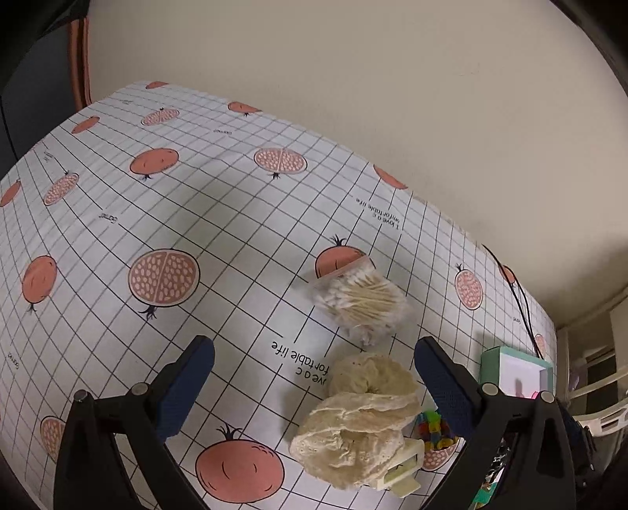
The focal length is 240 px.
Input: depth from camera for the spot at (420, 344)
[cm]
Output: about 9.9 cm
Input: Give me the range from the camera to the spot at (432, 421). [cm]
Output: about 16.7 cm
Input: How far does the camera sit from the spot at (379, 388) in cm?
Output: about 17.3 cm
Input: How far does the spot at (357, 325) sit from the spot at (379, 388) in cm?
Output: about 5.7 cm
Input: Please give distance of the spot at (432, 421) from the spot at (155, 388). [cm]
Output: about 21.6 cm
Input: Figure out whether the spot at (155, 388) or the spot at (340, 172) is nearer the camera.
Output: the spot at (155, 388)
